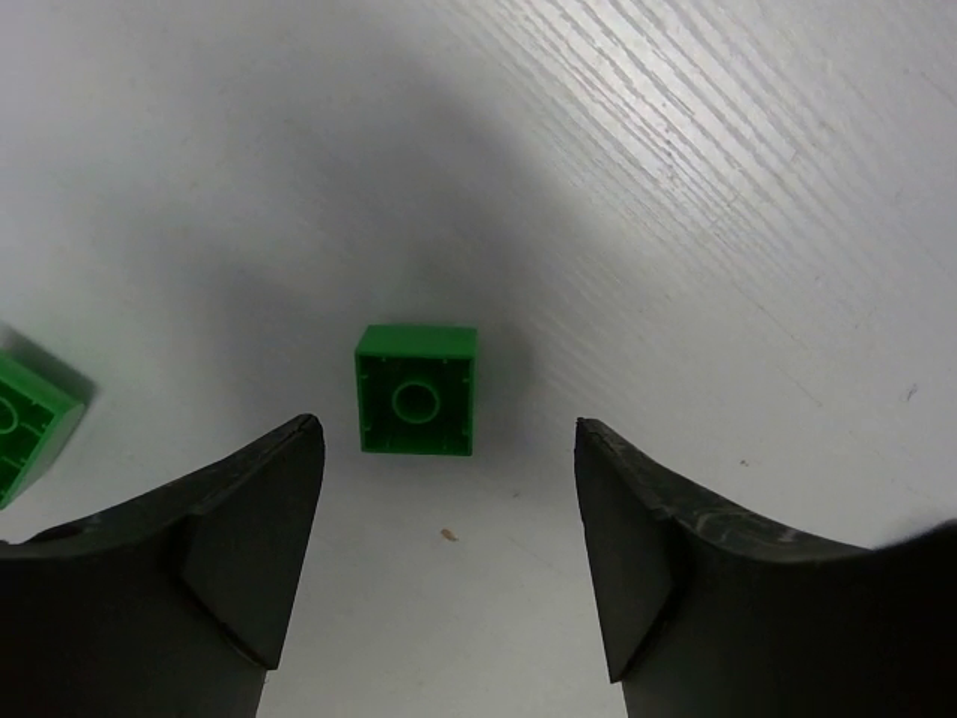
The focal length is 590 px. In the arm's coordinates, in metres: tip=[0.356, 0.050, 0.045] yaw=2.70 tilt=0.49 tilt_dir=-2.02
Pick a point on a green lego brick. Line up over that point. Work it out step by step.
Green lego brick: pixel (413, 367)
Spot straight below the gripper: (448, 403)
Offset right in the image ~ -0.009 m
Offset up in the image ~ 0.010 m
Image right, in the arm's axes = (cos(yaw), sin(yaw)) = (cos(2.70), sin(2.70)) = (-0.904, 0.427)
Image up, in the arm's axes = (-sin(yaw), cos(yaw)) = (-0.427, -0.904)
Move = offset right * image right + offset up * image up = -0.009 * (-0.904, 0.427) + 0.010 * (-0.427, -0.904) = (0.004, -0.013) m
New position = tip + move = (0.356, 0.050) + (0.004, -0.013) = (0.360, 0.037) m
Length of the move = sqrt(0.004**2 + (-0.013)**2) = 0.014 m
Lined up before moving (within 0.02 m)? 0.014 < 0.02, so yes
